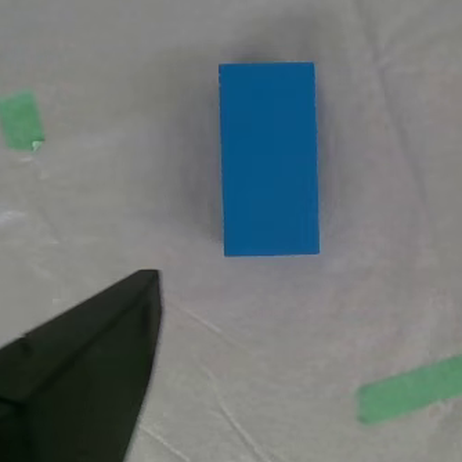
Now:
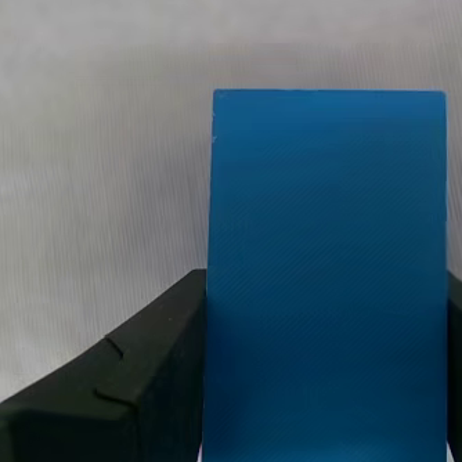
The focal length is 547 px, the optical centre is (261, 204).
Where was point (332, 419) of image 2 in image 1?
[273, 204]
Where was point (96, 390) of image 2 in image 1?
on the gripper
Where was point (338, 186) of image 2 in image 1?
[260, 113]
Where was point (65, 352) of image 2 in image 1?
[142, 220]
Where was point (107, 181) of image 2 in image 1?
[146, 132]
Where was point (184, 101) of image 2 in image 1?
[178, 85]
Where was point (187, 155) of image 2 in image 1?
[185, 112]
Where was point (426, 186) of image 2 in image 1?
[294, 108]
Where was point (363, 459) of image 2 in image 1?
[287, 217]
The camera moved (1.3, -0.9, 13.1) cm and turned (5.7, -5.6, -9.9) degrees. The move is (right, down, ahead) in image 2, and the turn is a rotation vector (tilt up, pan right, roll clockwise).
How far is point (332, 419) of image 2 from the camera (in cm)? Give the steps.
Match in image 1: (273, 204)
Lens distortion: small
Without the rotation = (273, 204) rotated by (-5.7, 5.6, 9.9) degrees = (322, 265)
Parallax in y = 265 - 419 = -154 px
Pixels from centre = 265 - 204 = 61 px
Depth = (focal length * move down - pixels from centre * move ahead) / parallax = (547 * (-0.9) - 61 * 13.1) / (-154) = (-492.3 - 799.1) / (-154) = -1291.4 / (-154) = 8.4 cm
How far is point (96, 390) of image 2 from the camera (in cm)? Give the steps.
Match in image 1: it moves with the camera, so can't triangulate
Depth ≈ 6.0 cm
